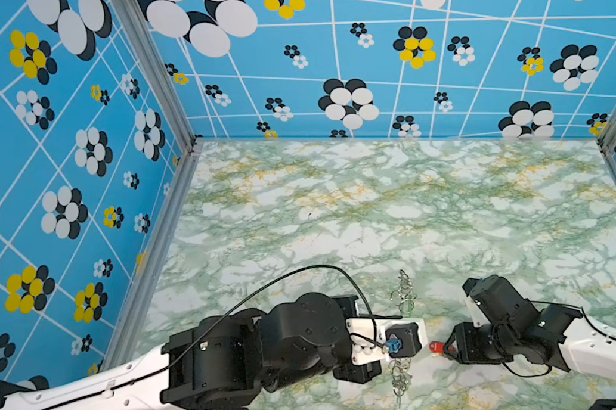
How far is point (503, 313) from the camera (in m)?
0.677
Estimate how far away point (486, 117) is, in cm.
121.4
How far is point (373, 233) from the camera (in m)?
1.038
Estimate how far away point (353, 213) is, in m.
1.073
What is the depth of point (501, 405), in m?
0.800
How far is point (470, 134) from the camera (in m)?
1.254
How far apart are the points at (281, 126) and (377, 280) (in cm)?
52.2
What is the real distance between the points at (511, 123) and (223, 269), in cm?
84.5
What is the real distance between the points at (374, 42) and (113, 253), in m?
0.741
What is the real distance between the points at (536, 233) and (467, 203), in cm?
17.3
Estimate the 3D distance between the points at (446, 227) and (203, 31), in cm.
72.6
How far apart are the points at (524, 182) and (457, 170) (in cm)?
17.3
